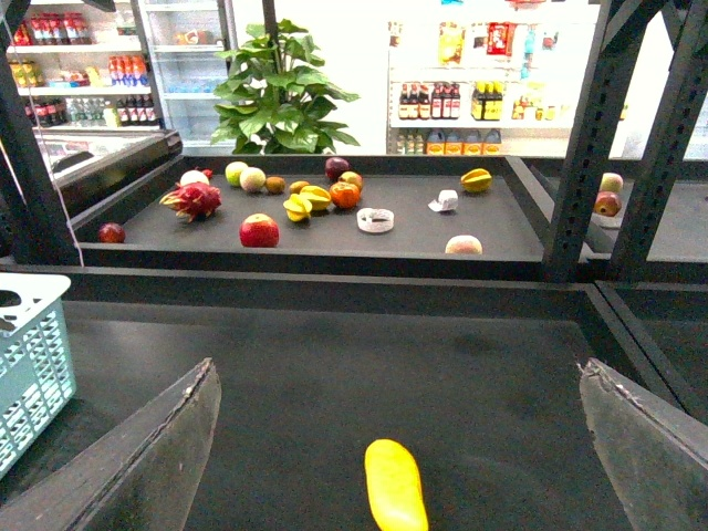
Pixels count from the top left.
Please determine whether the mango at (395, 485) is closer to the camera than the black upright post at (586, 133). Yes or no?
Yes.
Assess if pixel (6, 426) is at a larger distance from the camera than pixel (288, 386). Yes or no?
No.
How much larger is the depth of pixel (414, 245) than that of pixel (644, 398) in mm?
Roughly 1011 millimetres.
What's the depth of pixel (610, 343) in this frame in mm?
Roughly 692 millimetres.
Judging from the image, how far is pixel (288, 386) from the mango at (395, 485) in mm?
Roughly 255 millimetres.
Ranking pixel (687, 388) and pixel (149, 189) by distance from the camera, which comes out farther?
Pixel (149, 189).
